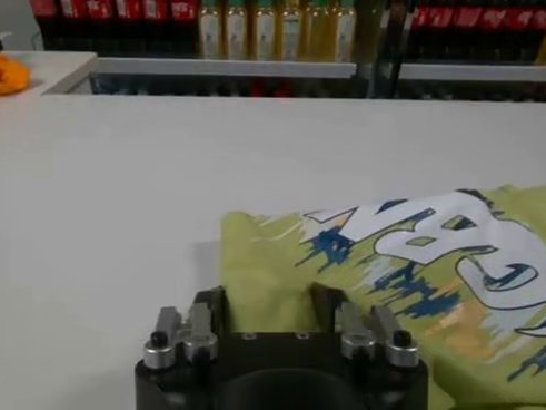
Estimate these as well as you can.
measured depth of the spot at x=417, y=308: 24.4 cm
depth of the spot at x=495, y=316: 21.4 cm
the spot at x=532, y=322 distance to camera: 21.0 cm
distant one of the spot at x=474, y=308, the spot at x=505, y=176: The spot at x=505, y=176
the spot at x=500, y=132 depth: 50.3 cm
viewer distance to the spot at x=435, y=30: 103.8 cm
